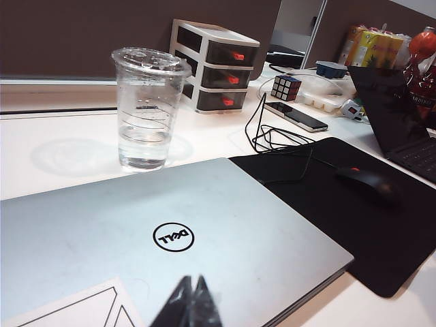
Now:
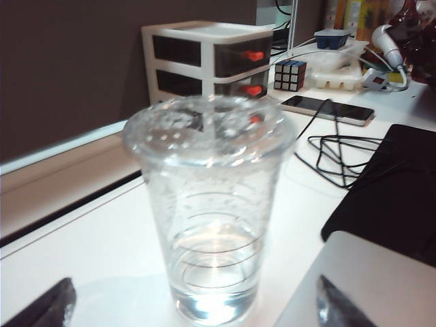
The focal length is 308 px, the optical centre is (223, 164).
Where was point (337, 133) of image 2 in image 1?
[286, 129]
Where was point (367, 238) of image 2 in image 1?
[243, 169]
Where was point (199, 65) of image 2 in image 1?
[198, 51]
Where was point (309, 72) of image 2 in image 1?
[302, 90]
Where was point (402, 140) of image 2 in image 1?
[327, 145]
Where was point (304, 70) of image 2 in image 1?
[298, 87]
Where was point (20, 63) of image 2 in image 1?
[89, 19]
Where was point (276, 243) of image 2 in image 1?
[192, 157]
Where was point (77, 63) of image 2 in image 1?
[124, 30]
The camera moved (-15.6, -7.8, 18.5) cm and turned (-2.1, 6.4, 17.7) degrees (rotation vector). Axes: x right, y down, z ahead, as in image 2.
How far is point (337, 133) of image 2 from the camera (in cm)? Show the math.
Match in image 1: (286, 129)
Lens distortion: small
With the camera's turn undone = (286, 129) rotated by (2.1, -6.4, -17.7) degrees = (236, 106)
Shift in x = 236 − 337 = -101 px
Pixels from centre = 236 − 223 = 13 px
Depth = (focal length × move right − pixels from centre × move ahead) / shift = (308 × (-15.6) − 13 × 18.5) / (-101) = (-4804.8 − 240.5) / (-101) = -5045.3 / (-101) = 50.0 cm
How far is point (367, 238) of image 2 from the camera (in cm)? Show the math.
Match in image 1: (243, 169)
Lens distortion: small
With the camera's turn undone = (243, 169) rotated by (2.1, -6.4, -17.7) degrees = (208, 157)
Shift in x = 208 − 367 = -159 px
Pixels from centre = 208 − 223 = -15 px
Depth = (focal length × move right − pixels from centre × move ahead) / shift = (308 × (-15.6) − (-15) × 18.5) / (-159) = (-4804.8 − (-277.5)) / (-159) = -4527.3 / (-159) = 28.5 cm
